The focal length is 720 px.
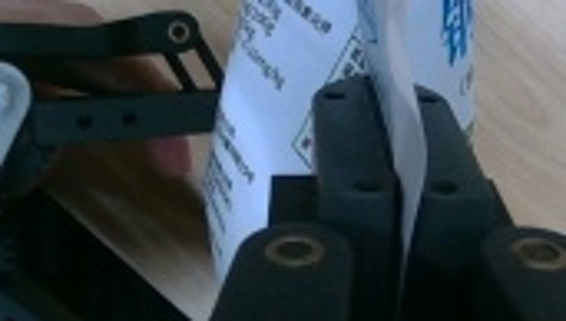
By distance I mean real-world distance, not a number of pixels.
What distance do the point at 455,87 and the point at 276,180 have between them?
4.3cm

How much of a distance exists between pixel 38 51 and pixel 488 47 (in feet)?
0.50

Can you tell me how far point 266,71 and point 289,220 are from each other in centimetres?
5.7

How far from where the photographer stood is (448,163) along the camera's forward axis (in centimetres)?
8.6

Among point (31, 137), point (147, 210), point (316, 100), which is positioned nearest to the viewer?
point (316, 100)

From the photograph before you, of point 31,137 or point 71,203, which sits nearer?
point 31,137

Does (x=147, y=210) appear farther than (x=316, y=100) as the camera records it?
Yes

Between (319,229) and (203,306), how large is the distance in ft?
0.64

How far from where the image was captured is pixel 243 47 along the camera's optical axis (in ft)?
0.47

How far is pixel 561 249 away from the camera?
0.243 ft

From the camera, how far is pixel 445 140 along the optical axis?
3.62 inches

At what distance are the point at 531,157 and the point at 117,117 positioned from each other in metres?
0.15

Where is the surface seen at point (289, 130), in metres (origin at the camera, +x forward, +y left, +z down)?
(0.138, -0.001, -0.006)

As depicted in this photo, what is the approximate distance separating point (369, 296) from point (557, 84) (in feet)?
0.62

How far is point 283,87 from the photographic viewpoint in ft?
0.45

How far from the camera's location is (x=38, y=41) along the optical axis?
16.3 cm

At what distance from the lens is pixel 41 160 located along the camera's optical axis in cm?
16.8

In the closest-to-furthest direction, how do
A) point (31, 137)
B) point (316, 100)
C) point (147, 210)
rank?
1. point (316, 100)
2. point (31, 137)
3. point (147, 210)

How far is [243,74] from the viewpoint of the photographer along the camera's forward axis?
0.14 m

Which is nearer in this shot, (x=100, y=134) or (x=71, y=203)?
(x=100, y=134)

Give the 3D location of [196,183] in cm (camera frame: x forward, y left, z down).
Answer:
(26.1, 3.0, 0.8)

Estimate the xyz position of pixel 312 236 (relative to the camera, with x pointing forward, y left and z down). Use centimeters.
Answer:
(7.7, -0.3, 0.8)

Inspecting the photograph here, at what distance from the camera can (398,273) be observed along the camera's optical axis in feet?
0.28
